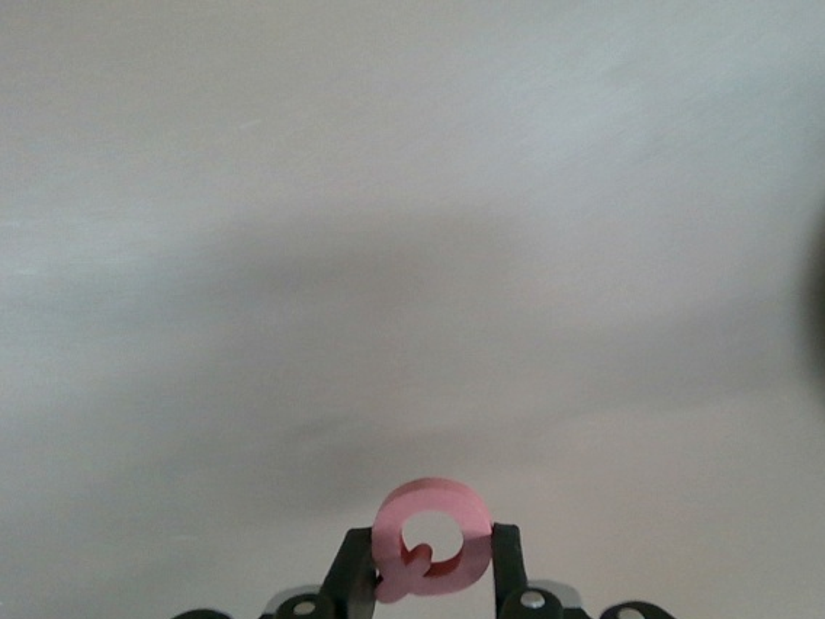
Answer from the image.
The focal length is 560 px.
Width-wise, the red letter comes in at 31 mm.
Seen from the camera, the red letter lies at a depth of 145 mm.
